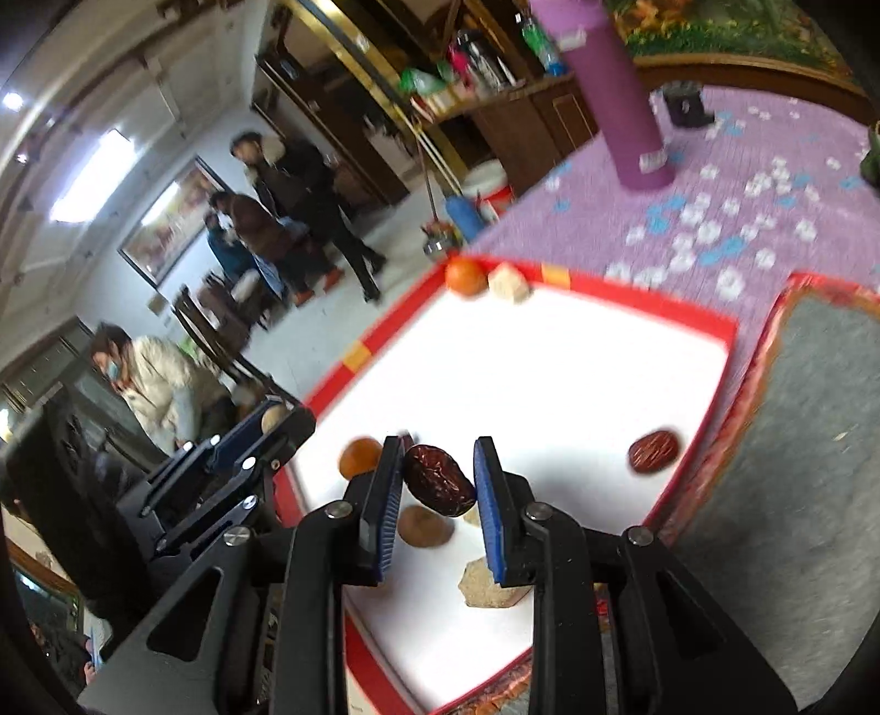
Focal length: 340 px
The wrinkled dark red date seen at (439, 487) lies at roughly 0.11 m from the camera.
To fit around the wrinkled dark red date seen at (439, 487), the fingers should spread 0.02 m.
